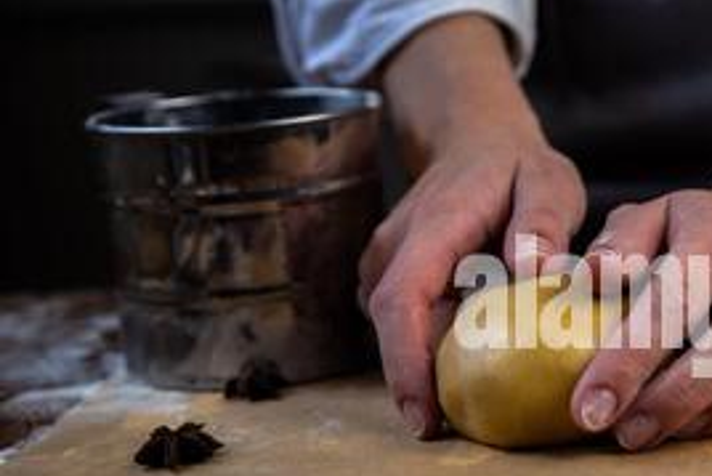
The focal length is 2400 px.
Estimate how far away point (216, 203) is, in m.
1.07
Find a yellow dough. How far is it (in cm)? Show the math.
Pixel: (519, 360)
Endpoints: (458, 432), (585, 288)
Size in the image = √((585 - 458)² + (432 - 288)²) = 192 px
Real size ≈ 7.7 cm
Depth = focal length × real size / size in the image = 2400 × 7.7 / 192 = 96.2 cm
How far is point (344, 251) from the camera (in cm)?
110.3
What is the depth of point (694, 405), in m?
0.94
